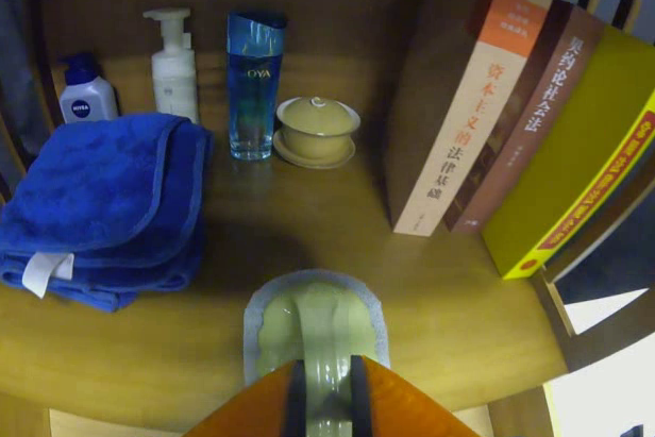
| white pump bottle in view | Yes |
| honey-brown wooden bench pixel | (x=145, y=342) |
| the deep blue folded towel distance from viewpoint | 20.1 cm |
